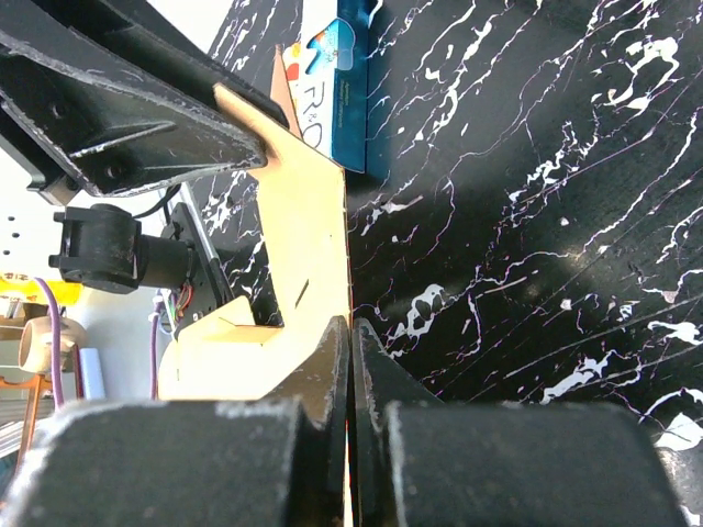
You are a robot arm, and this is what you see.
Straight-line distance, point (88, 67) to the blue-and-white printed packet at (335, 77): 242 mm.
The blue-and-white printed packet at (335, 77) sits 357 mm from the camera.
Of point (472, 225) and point (626, 114), the lower depth value goes to point (626, 114).
When point (498, 268) and point (684, 279) are compared by distance to the camera, the closer is point (684, 279).
Point (88, 67) has a depth from the camera of 145 mm.
In this image, the depth of point (488, 55) is roughly 304 mm.
